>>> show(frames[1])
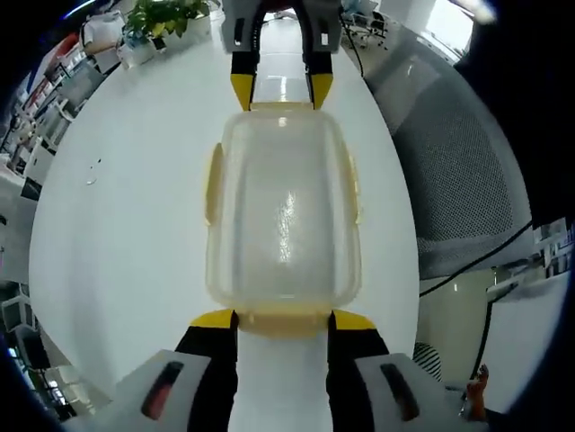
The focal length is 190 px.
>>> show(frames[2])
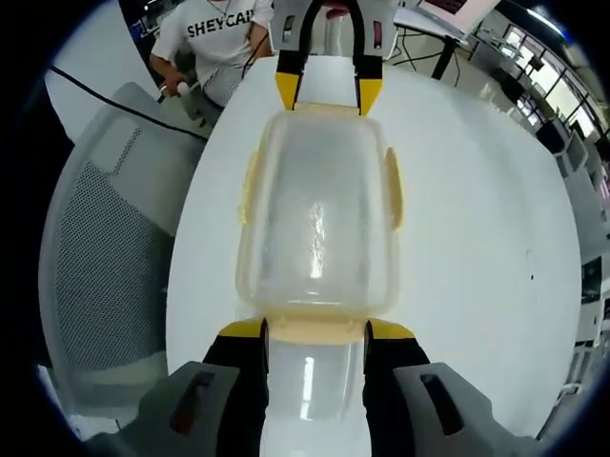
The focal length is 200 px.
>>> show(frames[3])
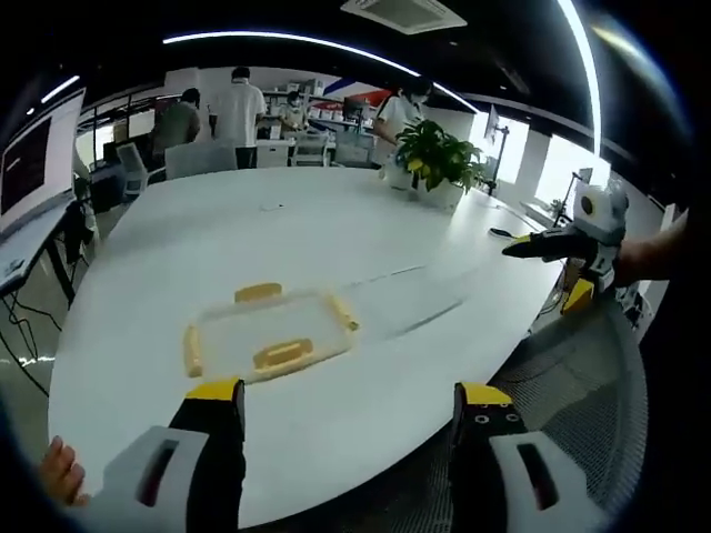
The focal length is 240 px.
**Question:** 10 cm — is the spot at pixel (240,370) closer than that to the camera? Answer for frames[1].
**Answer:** No

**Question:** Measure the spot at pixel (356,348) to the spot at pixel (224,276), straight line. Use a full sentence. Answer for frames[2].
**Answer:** Measured point to point, the spot at pixel (356,348) and the spot at pixel (224,276) are 16.4 cm apart.

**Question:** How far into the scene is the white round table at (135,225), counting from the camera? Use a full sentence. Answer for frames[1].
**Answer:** In camera coordinates, the white round table at (135,225) has a depth of 21.8 cm.

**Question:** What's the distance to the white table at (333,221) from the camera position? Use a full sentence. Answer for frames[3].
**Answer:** The camera sees the white table at (333,221) at a depth of 55.4 cm.

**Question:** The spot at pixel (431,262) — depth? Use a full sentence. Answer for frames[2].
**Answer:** The spot at pixel (431,262) is at a depth of 21.0 cm.

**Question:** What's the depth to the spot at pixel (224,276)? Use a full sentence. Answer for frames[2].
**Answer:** The spot at pixel (224,276) is at a depth of 20.6 cm.

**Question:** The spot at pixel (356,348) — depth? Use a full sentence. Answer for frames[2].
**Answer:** The range from the camera to the spot at pixel (356,348) is 18.4 cm.

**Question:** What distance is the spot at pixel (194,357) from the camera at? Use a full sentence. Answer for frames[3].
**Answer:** From where the picture was taken, the spot at pixel (194,357) is about 20.3 cm away.

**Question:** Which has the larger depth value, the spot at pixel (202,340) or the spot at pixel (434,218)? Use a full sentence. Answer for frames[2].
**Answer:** Looking at the spot at pixel (202,340) and the spot at pixel (434,218), the one further back is the spot at pixel (434,218).

